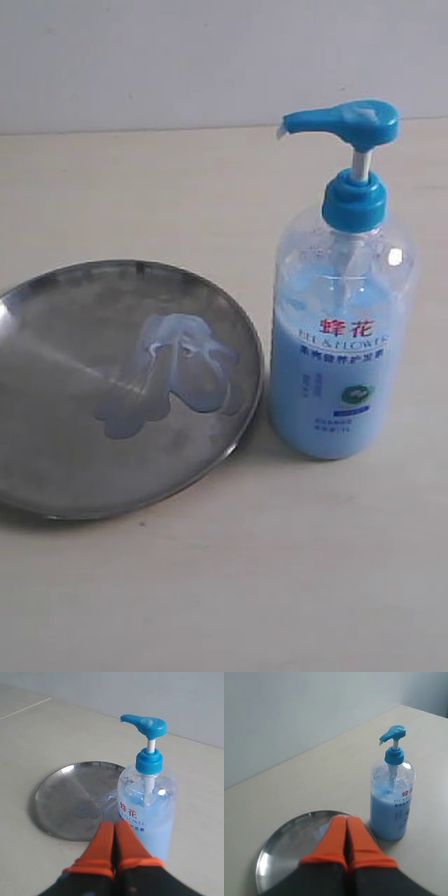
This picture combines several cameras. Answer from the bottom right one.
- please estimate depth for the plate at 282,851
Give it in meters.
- 0.513 m
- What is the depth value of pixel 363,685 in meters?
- 0.857 m
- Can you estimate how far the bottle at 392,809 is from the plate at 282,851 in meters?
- 0.255 m
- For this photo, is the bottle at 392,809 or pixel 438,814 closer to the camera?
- the bottle at 392,809
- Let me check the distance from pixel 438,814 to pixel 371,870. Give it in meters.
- 0.547 m
